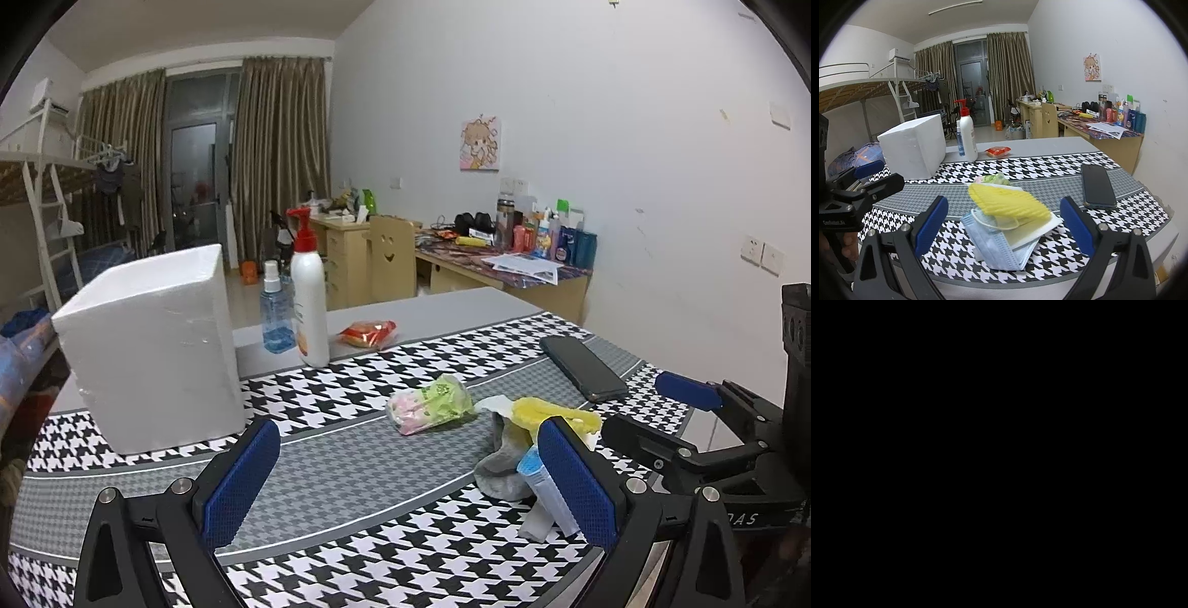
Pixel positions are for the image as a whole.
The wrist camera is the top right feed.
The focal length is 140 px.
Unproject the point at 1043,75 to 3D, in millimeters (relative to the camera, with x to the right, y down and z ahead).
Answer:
(864, -1769, 2622)

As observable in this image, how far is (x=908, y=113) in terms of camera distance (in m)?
1.732

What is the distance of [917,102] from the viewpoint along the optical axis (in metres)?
3.343

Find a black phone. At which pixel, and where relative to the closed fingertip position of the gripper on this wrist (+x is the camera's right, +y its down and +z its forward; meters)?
[1096,185], offset (0.209, 0.027, 0.135)

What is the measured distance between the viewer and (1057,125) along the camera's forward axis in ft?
3.331

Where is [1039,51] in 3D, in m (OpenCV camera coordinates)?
(0.801, -2.386, 2.475)

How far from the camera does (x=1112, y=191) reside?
23.5 cm

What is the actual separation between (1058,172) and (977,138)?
2.903 m

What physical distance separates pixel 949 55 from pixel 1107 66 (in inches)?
149.07

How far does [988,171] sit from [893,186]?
29.7 cm

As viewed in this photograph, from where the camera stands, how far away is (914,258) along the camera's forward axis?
0.143 feet

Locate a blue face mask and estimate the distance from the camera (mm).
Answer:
[1001, 244], 144 mm

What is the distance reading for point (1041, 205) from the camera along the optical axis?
0.636 ft

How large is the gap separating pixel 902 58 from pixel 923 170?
12.912 feet

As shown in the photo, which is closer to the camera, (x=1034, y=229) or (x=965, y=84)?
(x=1034, y=229)

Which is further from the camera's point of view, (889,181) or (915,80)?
(915,80)

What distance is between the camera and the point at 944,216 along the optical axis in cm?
10.2

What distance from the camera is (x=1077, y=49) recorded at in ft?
3.892

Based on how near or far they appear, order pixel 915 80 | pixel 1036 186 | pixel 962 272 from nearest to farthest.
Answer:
1. pixel 962 272
2. pixel 1036 186
3. pixel 915 80

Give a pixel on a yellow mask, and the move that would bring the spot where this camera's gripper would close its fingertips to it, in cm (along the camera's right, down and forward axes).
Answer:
(1010, 201), offset (0.8, 1.9, 4.3)
